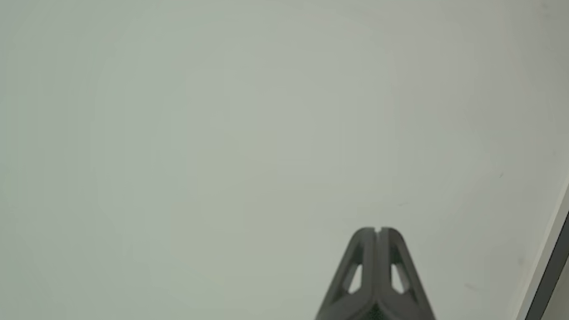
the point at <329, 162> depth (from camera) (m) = 0.729
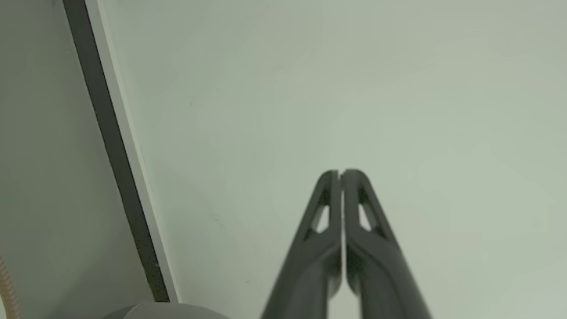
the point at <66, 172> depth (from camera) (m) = 0.744
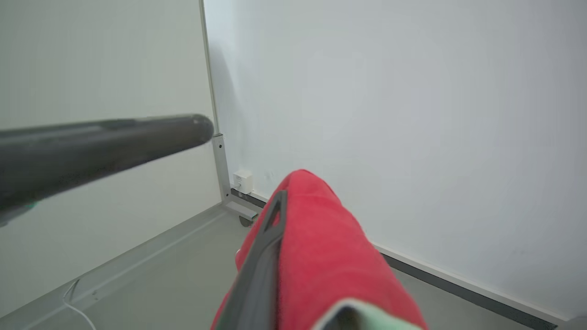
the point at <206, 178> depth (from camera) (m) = 0.904
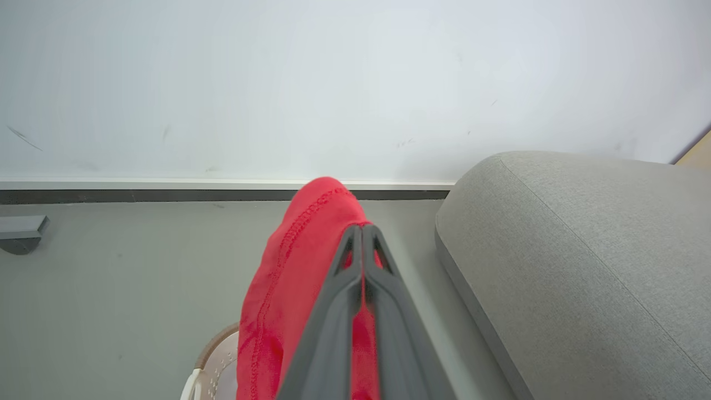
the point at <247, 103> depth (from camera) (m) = 0.578
